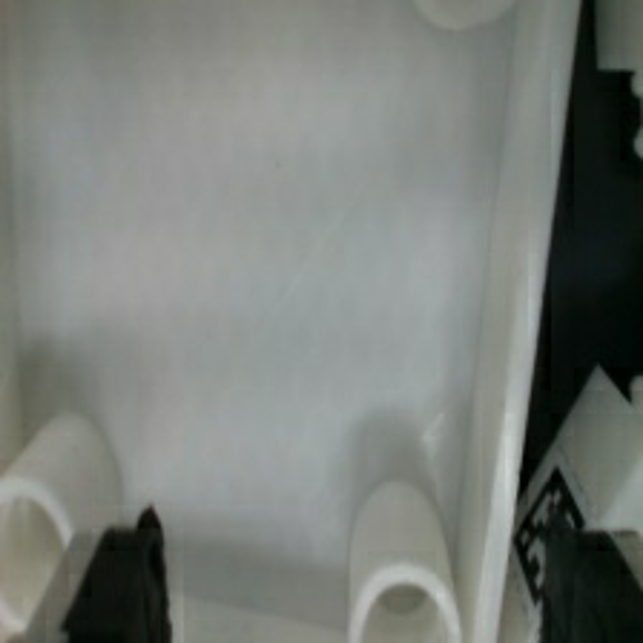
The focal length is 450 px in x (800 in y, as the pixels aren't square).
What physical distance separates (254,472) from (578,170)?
0.383 ft

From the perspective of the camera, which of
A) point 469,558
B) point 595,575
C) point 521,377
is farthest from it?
point 469,558

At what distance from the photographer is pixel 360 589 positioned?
132mm

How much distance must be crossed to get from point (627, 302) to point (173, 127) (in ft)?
0.474

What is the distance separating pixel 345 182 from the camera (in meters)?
0.140

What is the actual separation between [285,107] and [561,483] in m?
0.107

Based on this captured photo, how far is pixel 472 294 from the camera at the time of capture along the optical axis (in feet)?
0.469

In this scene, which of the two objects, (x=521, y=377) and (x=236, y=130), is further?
(x=236, y=130)

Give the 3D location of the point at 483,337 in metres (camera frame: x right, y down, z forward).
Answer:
(0.049, 0.004, 0.140)

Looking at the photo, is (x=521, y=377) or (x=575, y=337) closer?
(x=521, y=377)

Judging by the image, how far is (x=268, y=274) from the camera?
0.479ft

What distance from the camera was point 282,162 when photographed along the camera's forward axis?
0.460ft

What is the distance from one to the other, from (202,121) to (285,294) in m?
0.039

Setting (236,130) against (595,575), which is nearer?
(595,575)

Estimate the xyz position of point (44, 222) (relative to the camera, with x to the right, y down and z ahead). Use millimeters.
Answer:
(-91, -17, 148)

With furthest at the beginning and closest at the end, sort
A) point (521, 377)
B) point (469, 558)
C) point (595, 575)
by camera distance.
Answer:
point (469, 558)
point (521, 377)
point (595, 575)

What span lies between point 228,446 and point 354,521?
4.6 centimetres

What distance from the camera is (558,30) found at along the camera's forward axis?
4.16 inches

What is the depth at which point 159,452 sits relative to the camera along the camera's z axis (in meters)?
0.159

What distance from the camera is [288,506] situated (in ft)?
0.520

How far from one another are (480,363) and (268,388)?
0.069 meters

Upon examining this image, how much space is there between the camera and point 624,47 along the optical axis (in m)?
0.119

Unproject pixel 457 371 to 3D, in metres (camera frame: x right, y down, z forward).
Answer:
(0.043, 0.010, 0.147)
